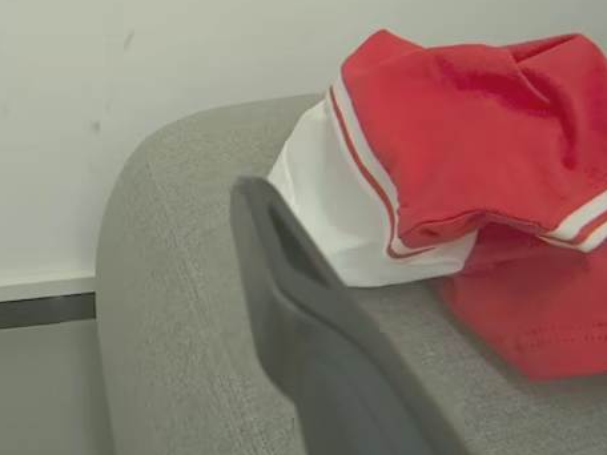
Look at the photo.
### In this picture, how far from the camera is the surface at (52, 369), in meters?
It's 0.681 meters away.

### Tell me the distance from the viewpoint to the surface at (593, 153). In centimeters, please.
About 30.1 centimeters from the camera.

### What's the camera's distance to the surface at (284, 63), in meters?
About 0.658 meters from the camera.

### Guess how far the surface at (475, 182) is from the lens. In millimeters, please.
About 271 millimeters from the camera.

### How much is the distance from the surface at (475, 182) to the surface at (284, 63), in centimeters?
I get 42.2 centimeters.

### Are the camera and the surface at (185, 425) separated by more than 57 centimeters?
no

